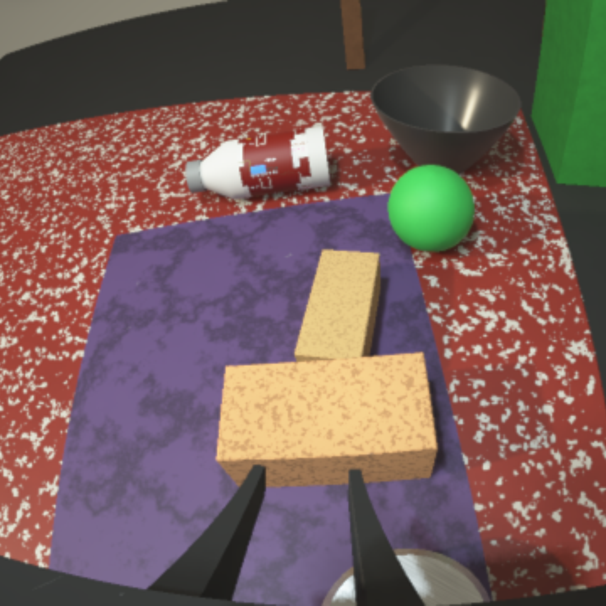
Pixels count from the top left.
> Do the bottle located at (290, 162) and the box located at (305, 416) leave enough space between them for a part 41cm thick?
Nope
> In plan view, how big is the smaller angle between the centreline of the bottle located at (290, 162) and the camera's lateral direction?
3 deg
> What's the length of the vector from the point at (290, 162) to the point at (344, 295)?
15cm
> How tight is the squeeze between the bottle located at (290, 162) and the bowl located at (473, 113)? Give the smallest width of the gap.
5cm
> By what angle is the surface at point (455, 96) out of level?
61 deg
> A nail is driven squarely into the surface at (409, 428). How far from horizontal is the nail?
90 deg
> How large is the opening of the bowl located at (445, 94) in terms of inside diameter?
13cm
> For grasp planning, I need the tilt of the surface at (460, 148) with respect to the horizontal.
63 deg
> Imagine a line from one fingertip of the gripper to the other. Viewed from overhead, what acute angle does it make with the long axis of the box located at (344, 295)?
81 deg
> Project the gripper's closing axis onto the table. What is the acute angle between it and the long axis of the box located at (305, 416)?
3 deg
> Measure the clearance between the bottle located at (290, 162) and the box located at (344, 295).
10cm
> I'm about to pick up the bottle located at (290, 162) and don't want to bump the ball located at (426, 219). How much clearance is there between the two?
7cm
